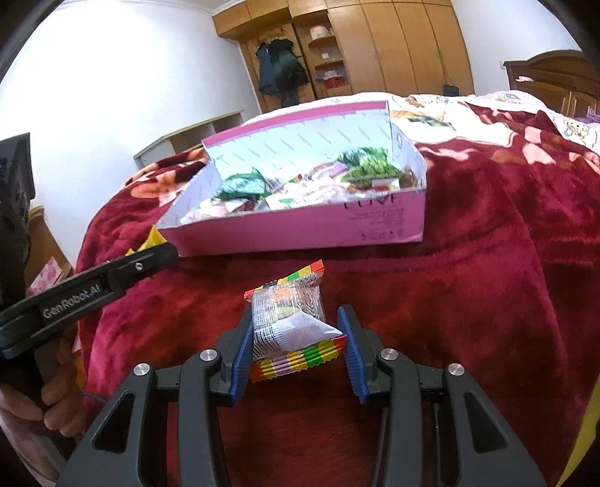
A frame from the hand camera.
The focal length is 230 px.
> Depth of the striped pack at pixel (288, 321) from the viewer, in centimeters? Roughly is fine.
10 cm.
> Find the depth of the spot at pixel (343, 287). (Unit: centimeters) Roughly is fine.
17 cm.
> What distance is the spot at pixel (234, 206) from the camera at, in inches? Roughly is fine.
9 in.
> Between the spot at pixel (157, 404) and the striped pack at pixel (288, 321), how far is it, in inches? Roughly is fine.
3 in.
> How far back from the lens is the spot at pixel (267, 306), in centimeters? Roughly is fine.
11 cm.
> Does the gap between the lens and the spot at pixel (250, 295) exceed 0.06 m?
Yes.
